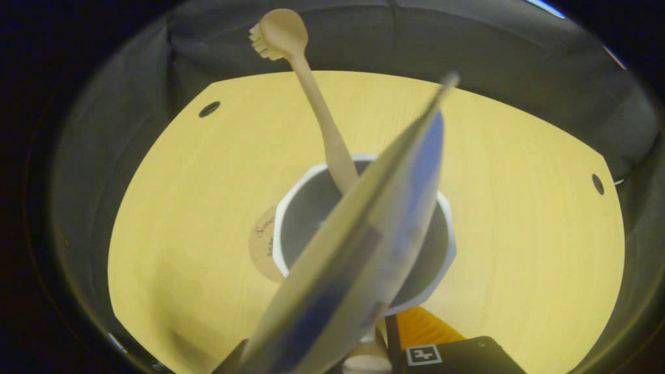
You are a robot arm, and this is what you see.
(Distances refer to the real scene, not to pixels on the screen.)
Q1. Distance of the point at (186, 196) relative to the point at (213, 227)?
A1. 84 millimetres.

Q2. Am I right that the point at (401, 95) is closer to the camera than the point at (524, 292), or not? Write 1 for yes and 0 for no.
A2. 0

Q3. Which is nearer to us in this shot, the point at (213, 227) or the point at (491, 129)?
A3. The point at (213, 227).

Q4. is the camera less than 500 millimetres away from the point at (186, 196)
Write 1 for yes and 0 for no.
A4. 1

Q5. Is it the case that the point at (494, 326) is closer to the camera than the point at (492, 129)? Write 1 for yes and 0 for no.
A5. 1

